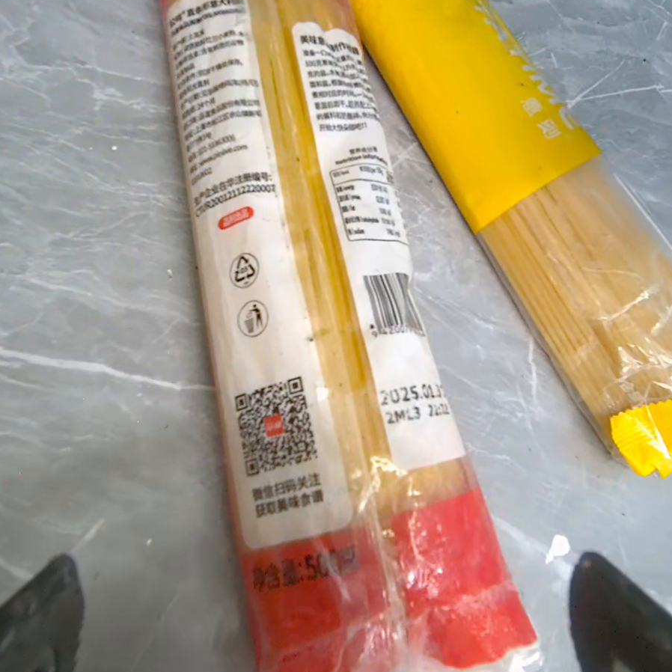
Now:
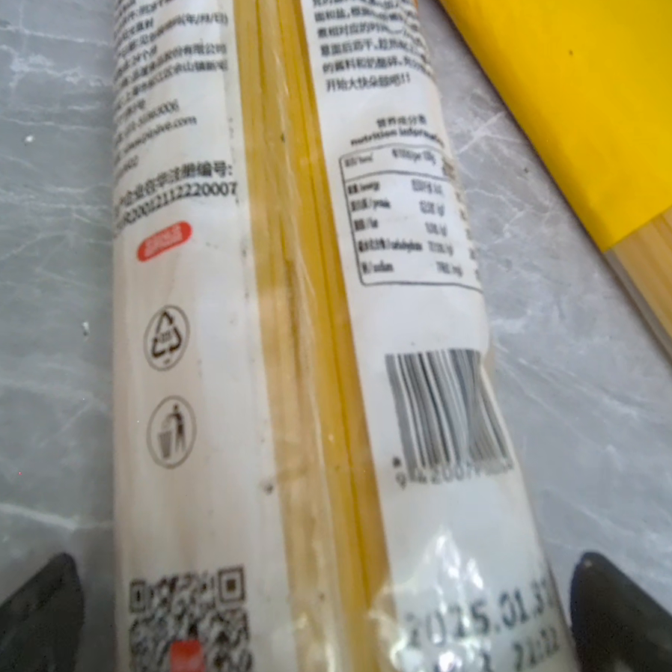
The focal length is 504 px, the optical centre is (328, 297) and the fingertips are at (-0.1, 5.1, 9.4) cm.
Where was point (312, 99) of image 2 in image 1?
[311, 136]
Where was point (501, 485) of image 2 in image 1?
[420, 340]
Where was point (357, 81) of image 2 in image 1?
[337, 126]
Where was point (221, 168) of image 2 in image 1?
[265, 176]
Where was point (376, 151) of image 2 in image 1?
[351, 168]
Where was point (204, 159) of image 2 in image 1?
[255, 171]
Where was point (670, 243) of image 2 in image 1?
[510, 228]
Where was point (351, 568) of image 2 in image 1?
[354, 373]
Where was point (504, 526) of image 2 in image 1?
[422, 357]
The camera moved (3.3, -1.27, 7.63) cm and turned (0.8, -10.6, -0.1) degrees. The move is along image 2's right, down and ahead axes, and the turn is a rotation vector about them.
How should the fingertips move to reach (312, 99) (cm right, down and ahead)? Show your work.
Match in image 1: (311, 136)
Lens distortion: small
Corrected for the turn = (311, 136) rotated by (-0.8, 10.6, 0.1) degrees = (405, 142)
Parallax in x = 405 - 312 = 93 px
Pixels from centre = 405 - 328 = 77 px
Depth = (focal length × move right - pixels from centre × move ahead) / parallax = (504 × 3.3 - 77 × 7.63) / 93 = (1663.2 - 587.51) / 93 = 1075.69 / 93 = 11.6 cm
Right of the camera ≈ -0.4 cm
Down from the camera ≈ -4.2 cm
From the fingertips = (right, down, depth) - fingertips = (-0.4, -4.2, 11.6) - (-0.1, 5.1, 9.4) = (-0.3, -9.3, 2.2) cm
Between the fingers? no
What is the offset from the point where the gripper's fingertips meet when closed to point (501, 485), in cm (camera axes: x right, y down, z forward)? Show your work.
Match in image 1: (420, 340)
Lens distortion: small
Corrected for the turn = (420, 340) rotated by (-0.8, 10.6, 0.1) degrees = (521, 350)
Parallax in y = 350 - 485 = -135 px
Pixels from centre = 350 - 297 = 53 px
Depth = (focal length × move down - pixels from centre × move ahead) / parallax = (504 × (-1.27) - 53 × 7.63) / (-135) = (-640.08 - 404.39) / (-135) = -1044.47 / (-135) = 7.7 cm
Right of the camera ≈ 2.7 cm
Down from the camera ≈ 2.7 cm
From the fingertips = (right, down, depth) - fingertips = (2.7, 2.7, 7.7) - (-0.1, 5.1, 9.4) = (2.8, -2.4, -1.7) cm
Between the fingers? no
